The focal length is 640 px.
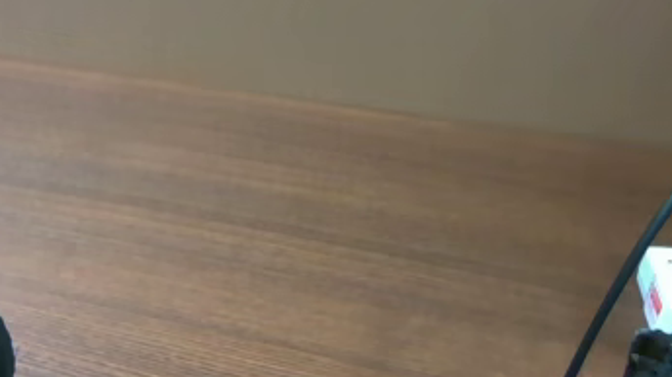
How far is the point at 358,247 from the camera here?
432 millimetres

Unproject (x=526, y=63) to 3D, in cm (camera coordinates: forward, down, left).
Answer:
(57.1, -11.4, -17.3)

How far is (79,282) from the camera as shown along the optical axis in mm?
382

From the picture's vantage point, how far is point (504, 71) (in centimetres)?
57.9

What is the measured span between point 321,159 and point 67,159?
0.671ft

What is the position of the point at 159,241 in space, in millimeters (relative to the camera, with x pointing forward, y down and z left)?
(420, 34, 117)

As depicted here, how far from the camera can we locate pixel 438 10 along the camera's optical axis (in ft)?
1.84

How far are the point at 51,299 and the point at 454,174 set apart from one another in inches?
12.24

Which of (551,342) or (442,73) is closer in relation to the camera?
(551,342)

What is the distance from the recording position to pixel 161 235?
42.7cm

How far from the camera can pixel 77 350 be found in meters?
0.34

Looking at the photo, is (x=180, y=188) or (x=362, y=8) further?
(x=362, y=8)

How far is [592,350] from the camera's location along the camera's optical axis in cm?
36.4

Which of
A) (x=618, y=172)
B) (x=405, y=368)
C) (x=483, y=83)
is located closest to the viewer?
(x=405, y=368)

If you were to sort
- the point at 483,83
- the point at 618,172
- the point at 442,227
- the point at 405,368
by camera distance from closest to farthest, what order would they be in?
1. the point at 405,368
2. the point at 442,227
3. the point at 618,172
4. the point at 483,83

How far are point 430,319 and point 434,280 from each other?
36 millimetres

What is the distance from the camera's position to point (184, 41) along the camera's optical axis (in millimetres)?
623

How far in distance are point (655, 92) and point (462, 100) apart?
0.556 ft

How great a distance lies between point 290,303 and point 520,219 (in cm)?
19.3

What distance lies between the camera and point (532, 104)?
1.942 ft

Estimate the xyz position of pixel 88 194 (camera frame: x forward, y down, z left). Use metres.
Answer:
(0.462, 0.004, 0.181)

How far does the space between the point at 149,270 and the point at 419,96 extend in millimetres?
320
